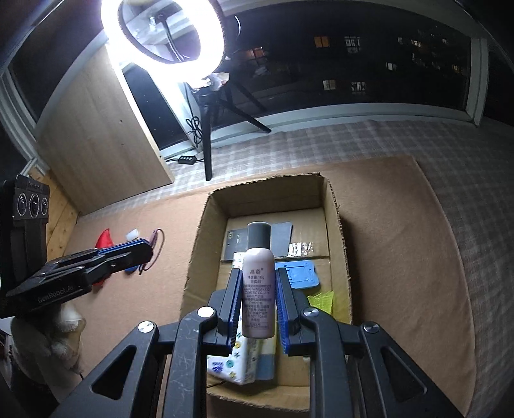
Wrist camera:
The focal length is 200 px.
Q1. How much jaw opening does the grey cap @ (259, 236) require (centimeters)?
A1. 1.4 centimeters.

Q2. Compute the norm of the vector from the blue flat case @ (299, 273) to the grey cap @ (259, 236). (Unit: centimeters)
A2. 12.6 centimeters.

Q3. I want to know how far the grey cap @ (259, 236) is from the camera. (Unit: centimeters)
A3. 12.0 centimeters.

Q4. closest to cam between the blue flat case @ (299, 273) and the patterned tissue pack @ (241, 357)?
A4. The patterned tissue pack.

